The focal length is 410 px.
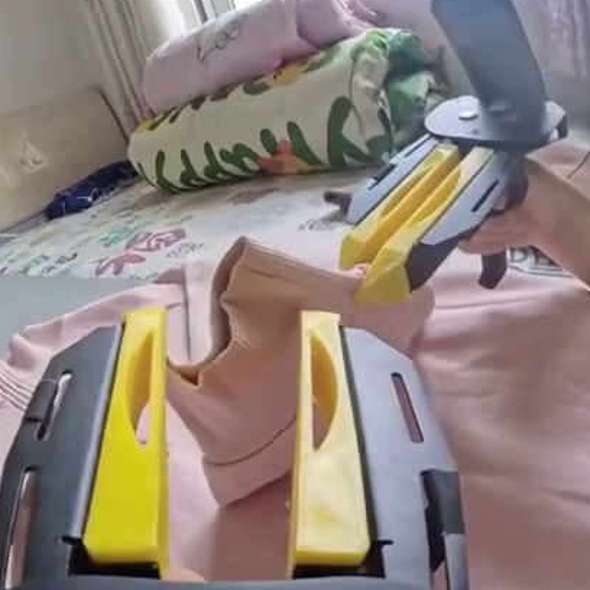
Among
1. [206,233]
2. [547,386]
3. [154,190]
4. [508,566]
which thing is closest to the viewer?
[508,566]

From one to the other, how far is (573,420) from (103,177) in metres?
2.930

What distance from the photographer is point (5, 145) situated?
2.363 meters

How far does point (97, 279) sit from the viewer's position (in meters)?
0.995

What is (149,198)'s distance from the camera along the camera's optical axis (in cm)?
192.5

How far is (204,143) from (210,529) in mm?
1552

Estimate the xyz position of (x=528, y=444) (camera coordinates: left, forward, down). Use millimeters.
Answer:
(-191, 289, 116)

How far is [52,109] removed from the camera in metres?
2.639

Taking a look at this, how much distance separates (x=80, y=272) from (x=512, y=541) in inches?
47.42

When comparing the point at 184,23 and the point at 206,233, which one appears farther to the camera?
the point at 184,23

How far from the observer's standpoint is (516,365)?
37.2cm

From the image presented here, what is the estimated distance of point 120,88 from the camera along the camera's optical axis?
2.651 metres

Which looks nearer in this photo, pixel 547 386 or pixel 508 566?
pixel 508 566

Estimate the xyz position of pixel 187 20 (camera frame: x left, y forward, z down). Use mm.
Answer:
(675, 2361, -1890)

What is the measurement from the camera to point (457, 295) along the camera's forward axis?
1.660 feet

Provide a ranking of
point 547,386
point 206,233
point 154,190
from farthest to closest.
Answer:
1. point 154,190
2. point 206,233
3. point 547,386

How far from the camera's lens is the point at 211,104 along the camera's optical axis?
1.568 metres

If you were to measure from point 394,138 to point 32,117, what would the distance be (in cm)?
275.9

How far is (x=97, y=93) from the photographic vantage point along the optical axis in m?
2.938

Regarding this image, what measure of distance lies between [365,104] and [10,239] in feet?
7.456

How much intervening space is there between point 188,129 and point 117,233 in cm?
57.8

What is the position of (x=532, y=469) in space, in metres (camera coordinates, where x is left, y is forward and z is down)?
(-0.185, 0.268, 0.128)

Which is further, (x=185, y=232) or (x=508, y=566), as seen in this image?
(x=185, y=232)
